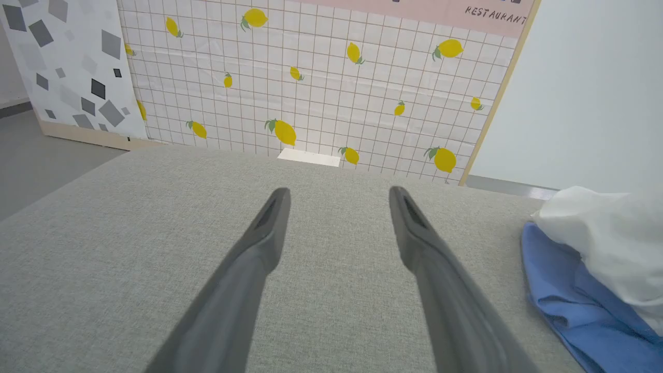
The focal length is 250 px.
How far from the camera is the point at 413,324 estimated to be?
20.0 centimetres

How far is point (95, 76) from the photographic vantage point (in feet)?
2.92

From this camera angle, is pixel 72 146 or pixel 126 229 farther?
pixel 72 146

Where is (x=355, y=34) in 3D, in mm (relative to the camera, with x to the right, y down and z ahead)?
(76, -425, 747)

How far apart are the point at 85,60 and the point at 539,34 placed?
1.59 m

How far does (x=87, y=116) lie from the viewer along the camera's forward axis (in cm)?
98.3

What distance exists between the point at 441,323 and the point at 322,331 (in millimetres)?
152

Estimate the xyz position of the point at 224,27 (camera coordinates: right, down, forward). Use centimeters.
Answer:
(-32.6, -46.7, 77.6)

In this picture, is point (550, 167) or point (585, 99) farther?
point (550, 167)

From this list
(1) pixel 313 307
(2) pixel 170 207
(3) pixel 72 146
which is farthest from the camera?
(3) pixel 72 146

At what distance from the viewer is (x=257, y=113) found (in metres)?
0.91

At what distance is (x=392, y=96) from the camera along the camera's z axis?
0.82 m

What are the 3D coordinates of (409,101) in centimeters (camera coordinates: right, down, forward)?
(25.9, -24.9, 81.9)

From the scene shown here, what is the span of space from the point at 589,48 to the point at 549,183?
1.771 feet

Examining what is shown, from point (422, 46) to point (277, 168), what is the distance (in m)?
0.62

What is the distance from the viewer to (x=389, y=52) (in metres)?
0.76

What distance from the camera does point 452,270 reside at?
0.231 feet

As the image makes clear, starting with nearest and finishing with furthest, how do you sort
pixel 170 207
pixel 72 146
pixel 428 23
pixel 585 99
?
pixel 170 207 → pixel 428 23 → pixel 585 99 → pixel 72 146

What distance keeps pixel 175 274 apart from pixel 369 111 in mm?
757

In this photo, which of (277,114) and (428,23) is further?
(277,114)

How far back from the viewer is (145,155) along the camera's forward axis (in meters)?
0.41

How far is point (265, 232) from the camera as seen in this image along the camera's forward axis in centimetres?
8.2

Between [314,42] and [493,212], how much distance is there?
26.82 inches
